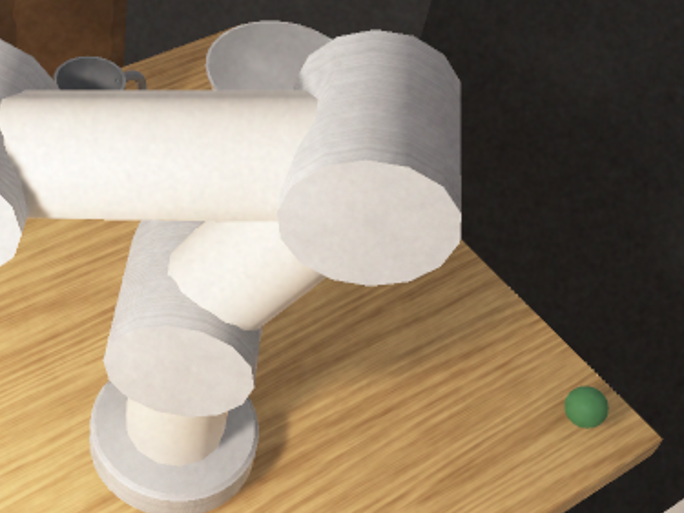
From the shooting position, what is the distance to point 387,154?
0.678m

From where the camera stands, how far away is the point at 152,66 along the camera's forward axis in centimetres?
133.2

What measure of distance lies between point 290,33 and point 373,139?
2.234 feet

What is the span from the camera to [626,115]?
147.1cm

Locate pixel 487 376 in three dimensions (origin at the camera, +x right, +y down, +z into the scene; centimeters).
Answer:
(13.3, 11.1, 113.2)

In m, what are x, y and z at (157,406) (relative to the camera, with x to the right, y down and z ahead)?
(-0.136, 0.111, 0.873)

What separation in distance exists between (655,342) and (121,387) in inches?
36.03

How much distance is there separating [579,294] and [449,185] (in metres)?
1.005

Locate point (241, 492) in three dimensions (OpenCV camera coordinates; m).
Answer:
(-0.085, 0.199, 1.005)

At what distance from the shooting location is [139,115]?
2.356 ft

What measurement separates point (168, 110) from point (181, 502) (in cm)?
37.4

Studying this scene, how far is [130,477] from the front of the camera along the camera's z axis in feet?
3.130

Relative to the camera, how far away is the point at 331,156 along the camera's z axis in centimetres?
68.1

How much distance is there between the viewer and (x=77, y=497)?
0.971 metres

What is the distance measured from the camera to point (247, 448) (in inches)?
39.09

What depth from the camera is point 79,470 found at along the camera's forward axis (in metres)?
0.988
